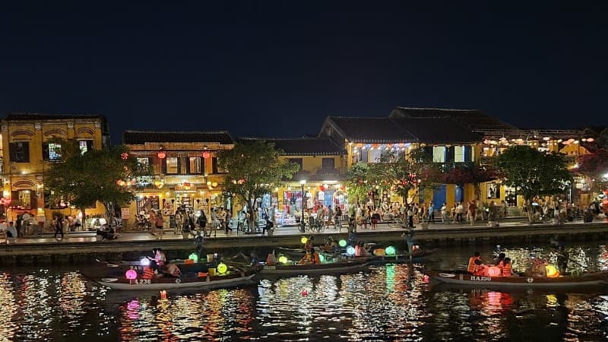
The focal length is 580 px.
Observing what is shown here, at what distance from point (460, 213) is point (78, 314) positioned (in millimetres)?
30659

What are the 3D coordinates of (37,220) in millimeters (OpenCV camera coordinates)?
(-19480, 3640, 42312)

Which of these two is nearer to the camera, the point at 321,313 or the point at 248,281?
the point at 321,313

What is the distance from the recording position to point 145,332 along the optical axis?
71.1 feet

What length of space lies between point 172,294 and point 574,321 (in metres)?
17.6

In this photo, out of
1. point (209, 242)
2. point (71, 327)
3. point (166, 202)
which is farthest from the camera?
point (166, 202)

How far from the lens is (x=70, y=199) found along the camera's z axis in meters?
38.8

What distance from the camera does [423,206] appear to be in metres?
47.1

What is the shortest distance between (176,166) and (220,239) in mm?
10683

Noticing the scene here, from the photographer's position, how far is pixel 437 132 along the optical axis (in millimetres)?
52094

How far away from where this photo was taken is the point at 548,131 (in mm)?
54625

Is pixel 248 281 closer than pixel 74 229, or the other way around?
pixel 248 281

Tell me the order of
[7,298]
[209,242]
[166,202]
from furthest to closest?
1. [166,202]
2. [209,242]
3. [7,298]

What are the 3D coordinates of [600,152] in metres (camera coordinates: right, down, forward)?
(26.25, -1.65, 51.31)

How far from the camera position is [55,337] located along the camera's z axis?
21172 mm

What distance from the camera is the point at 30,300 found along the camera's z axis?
26578 millimetres

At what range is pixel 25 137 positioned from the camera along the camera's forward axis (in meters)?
44.4

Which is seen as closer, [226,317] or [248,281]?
[226,317]

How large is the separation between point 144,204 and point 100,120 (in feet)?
24.3

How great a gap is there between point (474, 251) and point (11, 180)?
34432 mm

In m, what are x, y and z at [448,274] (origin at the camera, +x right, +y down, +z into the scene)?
(7.03, 5.04, 28.09)

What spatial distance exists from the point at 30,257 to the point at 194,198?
1367 cm

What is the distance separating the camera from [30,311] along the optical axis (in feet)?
80.9
